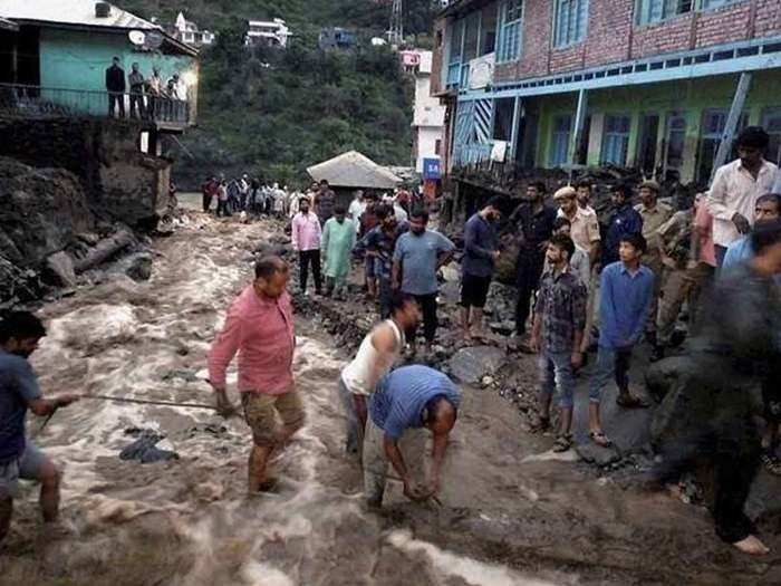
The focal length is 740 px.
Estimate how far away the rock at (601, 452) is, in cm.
626.6
